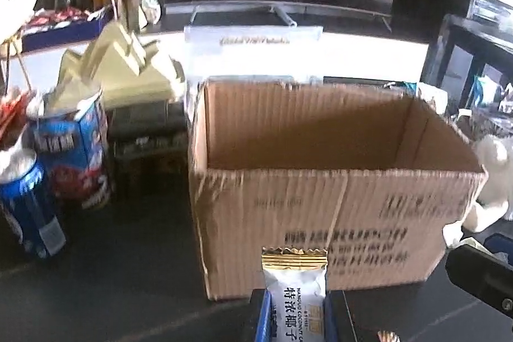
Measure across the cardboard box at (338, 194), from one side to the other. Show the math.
Real size ≈ 20.4 cm
Opposite edges: (331, 85), (345, 289)
Apparent size = √((345 - 331)² + (289 - 85)²) = 204 px
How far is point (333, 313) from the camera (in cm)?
10.4
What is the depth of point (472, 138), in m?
0.605
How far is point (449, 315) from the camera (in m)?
0.325
